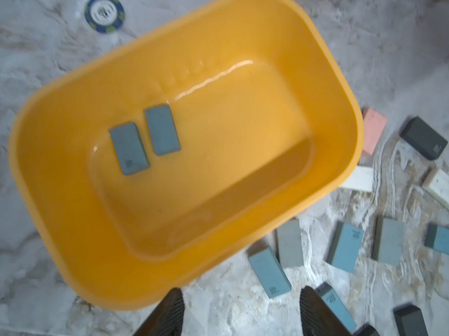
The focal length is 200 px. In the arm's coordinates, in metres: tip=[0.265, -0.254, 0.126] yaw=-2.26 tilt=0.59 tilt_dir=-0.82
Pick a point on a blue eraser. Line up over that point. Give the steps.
Blue eraser: at (347, 240)
Going straight down, the gripper lands at: (233, 250)
Offset right in the image ≈ 0.117 m
Offset up in the image ≈ 0.009 m
Image right, in the arm's axes = (cos(yaw), sin(yaw)) = (cos(-2.26), sin(-2.26)) = (-0.636, -0.772)
Image up, in the arm's axes = (-sin(yaw), cos(yaw)) = (0.772, -0.636)
Move = offset right × image right + offset up × image up = 0.117 × (-0.636, -0.772) + 0.009 × (0.772, -0.636) = (-0.067, -0.096) m
Target = tip + move = (0.265, -0.254) + (-0.067, -0.096) = (0.198, -0.350) m
Length of the move = √((-0.067)² + (-0.096)²) = 0.117 m
Lined up already (within 0.02 m)? 0.117 ≥ 0.02, so no
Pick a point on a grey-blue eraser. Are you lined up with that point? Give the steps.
Grey-blue eraser: at (165, 142)
Going straight down, the gripper lands at: (233, 250)
Offset right in the image ≈ -0.066 m
Offset up in the image ≈ 0.099 m
Image right, in the arm's axes = (cos(yaw), sin(yaw)) = (cos(-2.26), sin(-2.26)) = (-0.636, -0.772)
Image up, in the arm's axes = (-sin(yaw), cos(yaw)) = (0.772, -0.636)
Move = offset right × image right + offset up × image up = -0.066 × (-0.636, -0.772) + 0.099 × (0.772, -0.636) = (0.118, -0.012) m
Target = tip + move = (0.265, -0.254) + (0.118, -0.012) = (0.383, -0.266) m
Length of the move = √(0.118² + (-0.012)²) = 0.119 m
Lined up (within 0.02 m)? 0.119 ≥ 0.02, so no
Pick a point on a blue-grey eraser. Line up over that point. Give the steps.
Blue-grey eraser: at (126, 138)
Going straight down, the gripper lands at: (233, 250)
Offset right in the image ≈ -0.103 m
Offset up in the image ≈ 0.102 m
Image right, in the arm's axes = (cos(yaw), sin(yaw)) = (cos(-2.26), sin(-2.26)) = (-0.636, -0.772)
Image up, in the arm's axes = (-sin(yaw), cos(yaw)) = (0.772, -0.636)
Move = offset right × image right + offset up × image up = -0.103 × (-0.636, -0.772) + 0.102 × (0.772, -0.636) = (0.144, 0.015) m
Target = tip + move = (0.265, -0.254) + (0.144, 0.015) = (0.409, -0.239) m
Length of the move = √(0.144² + 0.015²) = 0.145 m
Lined up already (within 0.02 m)? 0.145 ≥ 0.02, so no
